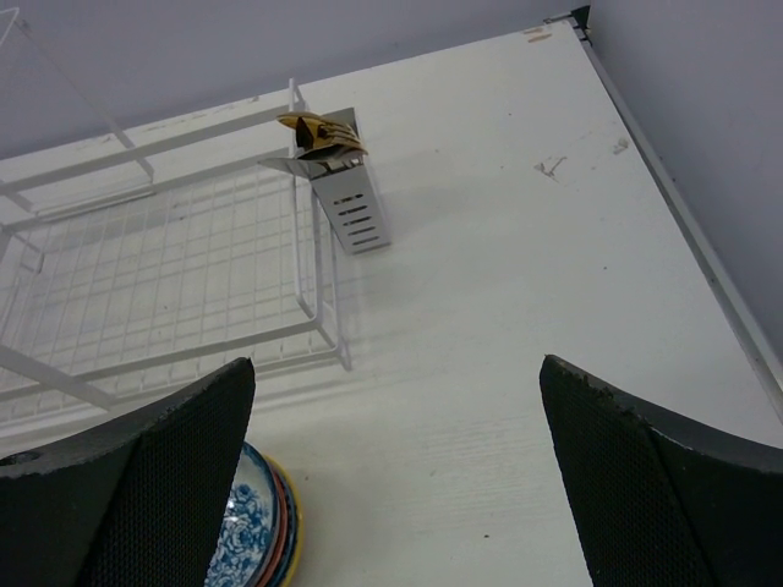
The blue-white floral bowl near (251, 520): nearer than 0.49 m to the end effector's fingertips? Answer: yes
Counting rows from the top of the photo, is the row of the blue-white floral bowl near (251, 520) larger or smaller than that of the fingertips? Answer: larger
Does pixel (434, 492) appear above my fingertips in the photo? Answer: no
